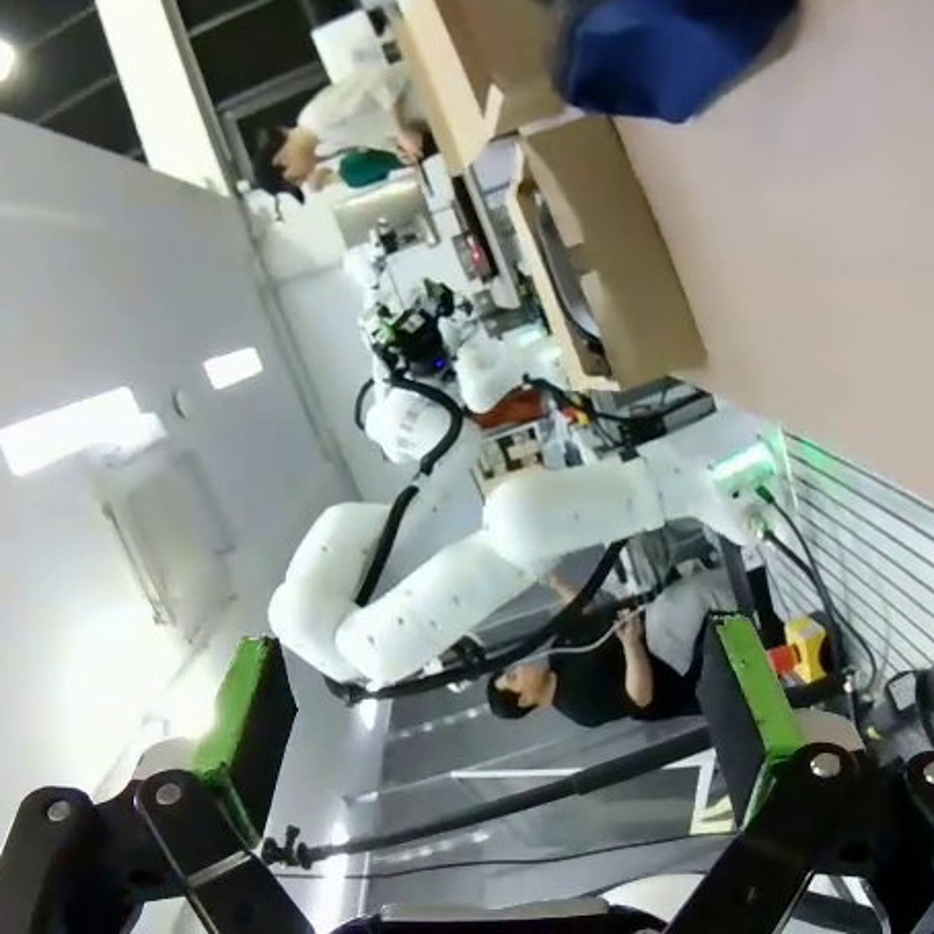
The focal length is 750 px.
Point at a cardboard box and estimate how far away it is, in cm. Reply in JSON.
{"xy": [579, 167], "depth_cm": 61.4}
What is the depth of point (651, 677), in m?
2.879
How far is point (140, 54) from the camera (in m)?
4.896
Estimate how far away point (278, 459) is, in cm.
498.4
